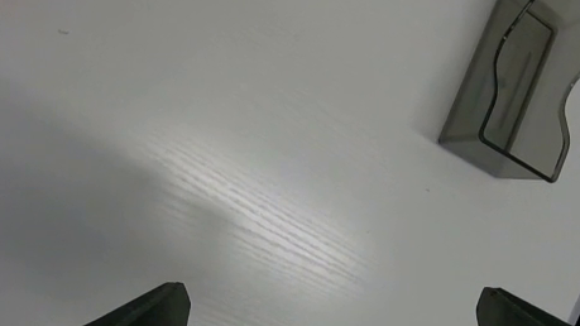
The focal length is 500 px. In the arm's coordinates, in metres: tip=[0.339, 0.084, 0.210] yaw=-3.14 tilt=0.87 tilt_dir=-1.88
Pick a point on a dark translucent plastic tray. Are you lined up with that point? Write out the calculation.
Dark translucent plastic tray: at (535, 68)
Where the gripper would land if it went straight down: (224, 243)
Error right in the picture ~ 0.277 m
Error up in the picture ~ 0.151 m
Picture right, in the arm's axes = (cos(yaw), sin(yaw)) = (cos(-3.14), sin(-3.14)) = (-1.000, -0.002)
Picture up, in the arm's axes = (-sin(yaw), cos(yaw)) = (0.002, -1.000)
Move = error right * picture right + error up * picture up = 0.277 * (-1.000, -0.002) + 0.151 * (0.002, -1.000) = (-0.277, -0.152) m
Target = tip + move = (0.339, 0.084) + (-0.277, -0.152) = (0.062, -0.068) m
Distance to move = sqrt((-0.277)**2 + (-0.152)**2) = 0.316 m
Lined up (within 0.02 m)? 0.316 >= 0.02, so no
